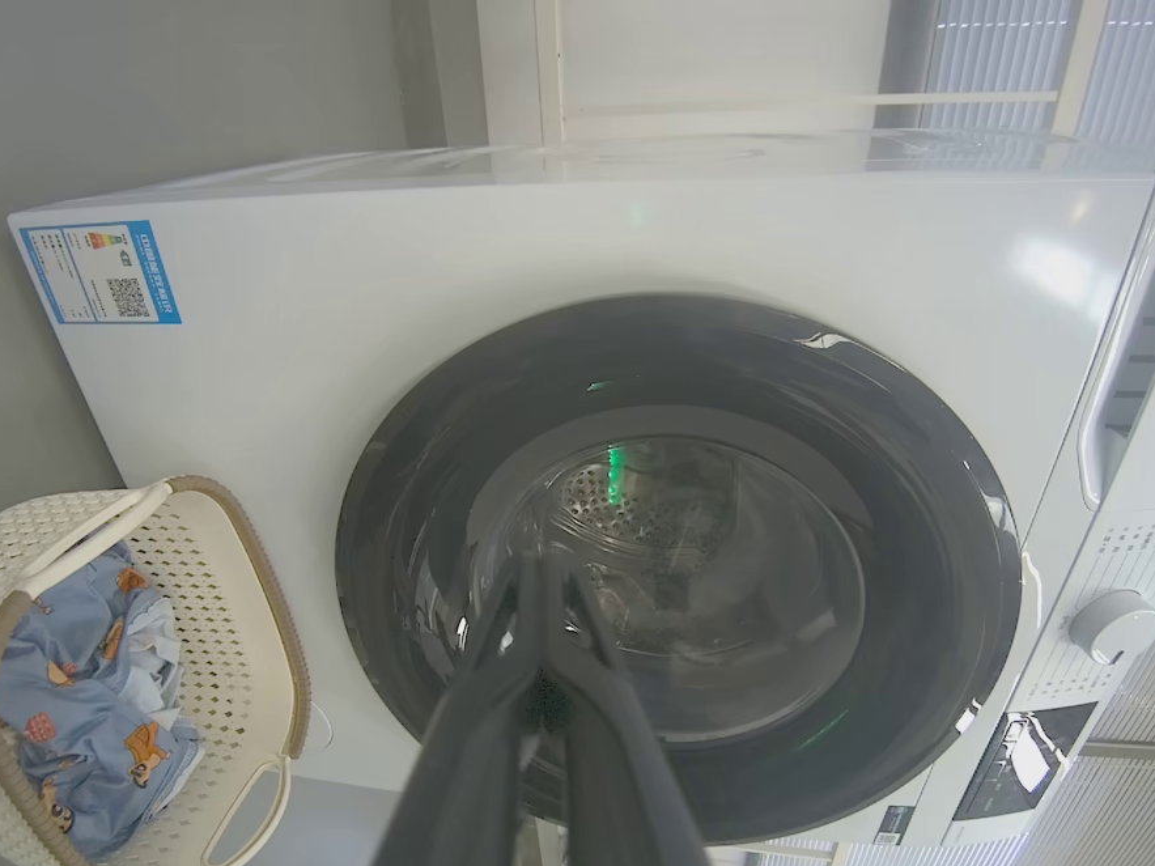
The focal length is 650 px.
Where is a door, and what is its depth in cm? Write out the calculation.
Position in the image: (899, 525)
Edge pixels: (369, 441), (998, 666)
Apparent size = √((998 - 369)² + (666 - 441)²) = 668 px
Physical size ≈ 42.2 cm
Depth = focal length · physical size / apparent size = 650 · 42.2 / 668 = 41.1 cm
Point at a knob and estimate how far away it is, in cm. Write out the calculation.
Position in the image: (1115, 624)
Edge pixels: (1088, 655), (1142, 597)
Apparent size = √((1142 - 1088)² + (655 - 597)²) = 79 px
Physical size ≈ 5.0 cm
Depth = focal length · physical size / apparent size = 650 · 5.0 / 79 = 41.1 cm
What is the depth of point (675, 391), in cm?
36.3
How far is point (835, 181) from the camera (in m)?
0.310
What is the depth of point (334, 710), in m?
0.605
